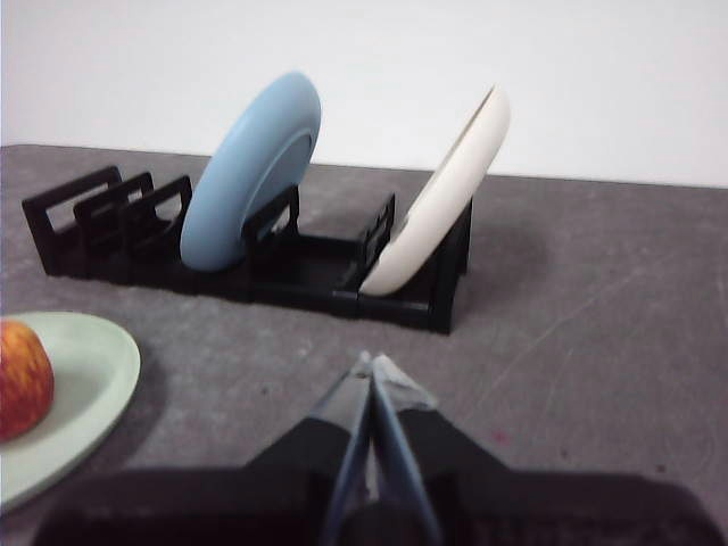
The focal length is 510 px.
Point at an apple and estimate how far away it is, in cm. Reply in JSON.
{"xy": [22, 381], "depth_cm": 30.2}
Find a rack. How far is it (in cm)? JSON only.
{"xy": [286, 266], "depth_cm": 50.9}
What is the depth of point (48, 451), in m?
0.309
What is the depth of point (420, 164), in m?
0.789
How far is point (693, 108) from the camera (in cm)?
66.7
